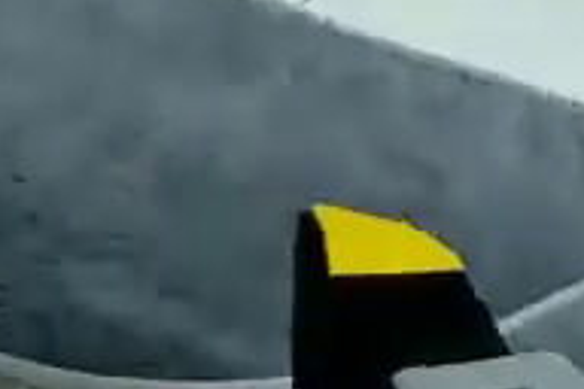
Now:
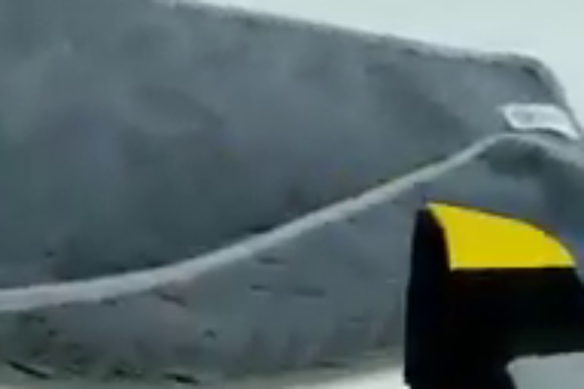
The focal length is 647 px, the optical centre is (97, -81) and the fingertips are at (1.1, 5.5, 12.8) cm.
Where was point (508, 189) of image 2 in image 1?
out of view
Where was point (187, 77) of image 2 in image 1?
[407, 127]
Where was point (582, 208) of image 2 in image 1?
out of view
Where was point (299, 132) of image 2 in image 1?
[517, 202]
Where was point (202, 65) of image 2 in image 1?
[419, 115]
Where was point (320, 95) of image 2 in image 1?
[535, 164]
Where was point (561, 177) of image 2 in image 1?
out of view
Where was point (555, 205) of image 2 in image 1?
out of view
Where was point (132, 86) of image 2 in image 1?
[354, 133]
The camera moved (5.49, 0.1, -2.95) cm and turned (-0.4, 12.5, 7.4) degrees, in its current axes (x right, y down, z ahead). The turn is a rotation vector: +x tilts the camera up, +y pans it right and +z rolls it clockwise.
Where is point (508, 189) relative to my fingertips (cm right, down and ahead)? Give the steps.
Match in image 1: out of view, so can't triangulate
Depth ≈ 24.7 cm
Right of the camera ≈ 19.9 cm
Down from the camera ≈ 13.1 cm
Offset = (right, down, depth) − fingertips = (19.9, 13.1, 24.7) − (1.1, 5.5, 12.8) = (18.8, 7.6, 11.9) cm
If I closed now, would that point be between the fingertips? no
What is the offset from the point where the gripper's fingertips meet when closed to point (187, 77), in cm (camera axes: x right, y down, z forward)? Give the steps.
Match in image 1: (407, 127)
Lens distortion: too large to triangulate
Depth ≈ 34.8 cm
Right of the camera ≈ 4.9 cm
Down from the camera ≈ 8.7 cm
Offset = (right, down, depth) − fingertips = (4.9, 8.7, 34.8) − (1.1, 5.5, 12.8) = (3.8, 3.2, 22.0) cm
If I closed now, would that point be between the fingertips? no
